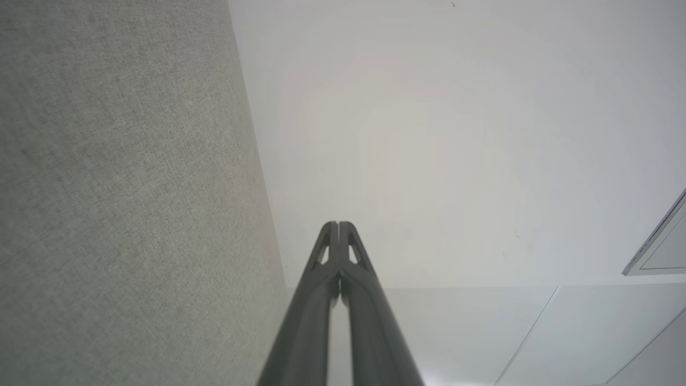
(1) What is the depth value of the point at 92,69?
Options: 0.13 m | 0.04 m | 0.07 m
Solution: 0.13 m
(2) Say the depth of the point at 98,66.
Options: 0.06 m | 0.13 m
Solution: 0.13 m
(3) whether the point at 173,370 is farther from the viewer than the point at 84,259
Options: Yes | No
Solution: Yes
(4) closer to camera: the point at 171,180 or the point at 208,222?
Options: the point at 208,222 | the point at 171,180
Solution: the point at 171,180
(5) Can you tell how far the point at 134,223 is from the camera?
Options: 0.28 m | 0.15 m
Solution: 0.15 m
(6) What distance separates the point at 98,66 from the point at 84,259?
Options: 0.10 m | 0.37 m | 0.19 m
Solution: 0.10 m
